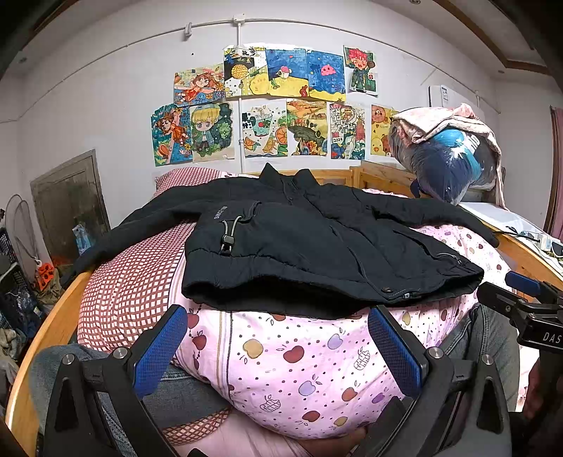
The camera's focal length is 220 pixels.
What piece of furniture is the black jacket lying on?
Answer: A bed
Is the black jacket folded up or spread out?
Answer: Spread out
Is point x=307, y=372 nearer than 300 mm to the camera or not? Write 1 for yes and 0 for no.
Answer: 1
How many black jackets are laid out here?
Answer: One
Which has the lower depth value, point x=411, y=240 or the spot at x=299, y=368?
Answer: spot at x=299, y=368
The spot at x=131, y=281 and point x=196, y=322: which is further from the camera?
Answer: spot at x=131, y=281
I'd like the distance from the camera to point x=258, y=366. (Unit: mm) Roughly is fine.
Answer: 179
